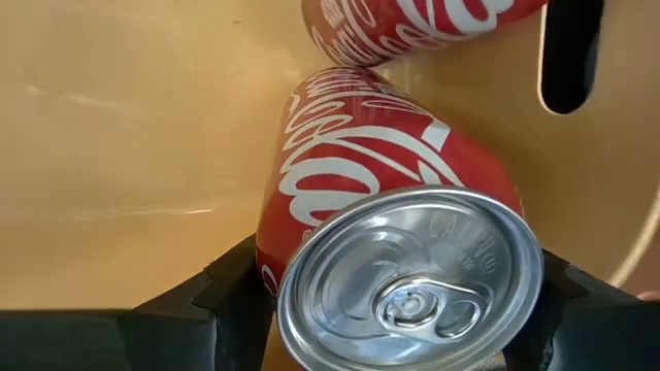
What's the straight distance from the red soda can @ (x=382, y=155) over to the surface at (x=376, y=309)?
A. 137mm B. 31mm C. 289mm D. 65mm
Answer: B. 31mm
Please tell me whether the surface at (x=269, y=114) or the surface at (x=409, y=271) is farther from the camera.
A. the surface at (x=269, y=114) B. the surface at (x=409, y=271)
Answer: A. the surface at (x=269, y=114)
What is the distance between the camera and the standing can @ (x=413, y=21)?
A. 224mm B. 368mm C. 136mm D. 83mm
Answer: D. 83mm
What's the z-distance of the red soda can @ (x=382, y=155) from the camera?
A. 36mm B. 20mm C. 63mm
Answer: C. 63mm
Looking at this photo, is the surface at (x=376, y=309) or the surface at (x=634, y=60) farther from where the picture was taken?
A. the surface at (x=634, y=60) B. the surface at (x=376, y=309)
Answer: A. the surface at (x=634, y=60)
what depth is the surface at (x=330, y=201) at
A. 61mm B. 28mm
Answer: A. 61mm
